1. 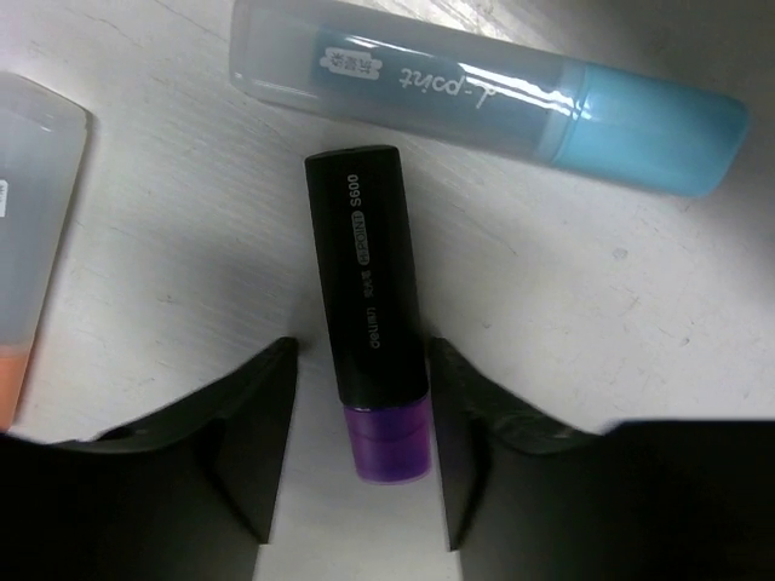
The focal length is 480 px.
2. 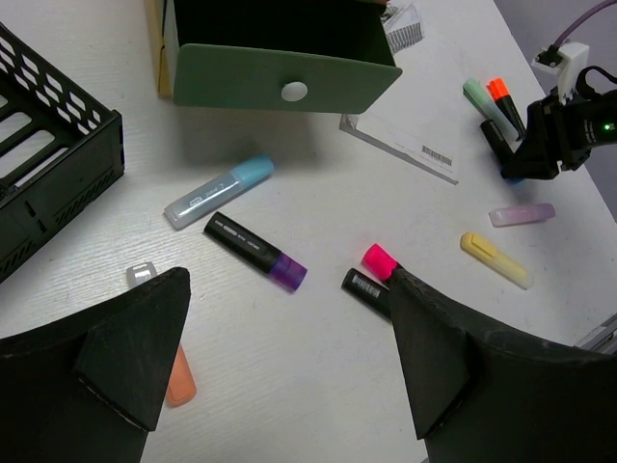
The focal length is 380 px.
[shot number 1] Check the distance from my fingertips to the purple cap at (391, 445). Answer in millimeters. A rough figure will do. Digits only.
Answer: 31
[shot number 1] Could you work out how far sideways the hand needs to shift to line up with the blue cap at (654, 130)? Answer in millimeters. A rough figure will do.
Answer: 68 right
